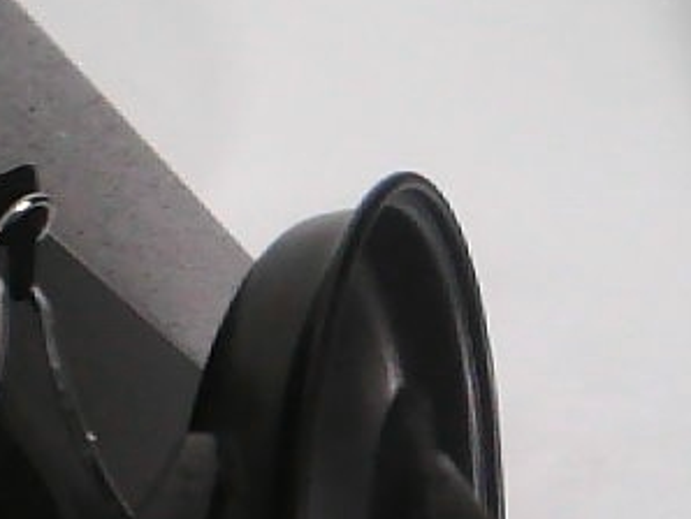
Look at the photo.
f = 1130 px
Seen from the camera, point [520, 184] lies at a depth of 21.6 inches.
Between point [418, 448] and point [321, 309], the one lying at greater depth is point [321, 309].
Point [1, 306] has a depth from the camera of 10.1 inches.
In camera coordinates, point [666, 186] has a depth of 21.8 inches.
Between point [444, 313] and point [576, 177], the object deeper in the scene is point [576, 177].
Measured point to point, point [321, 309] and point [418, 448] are 2.6 inches apart.
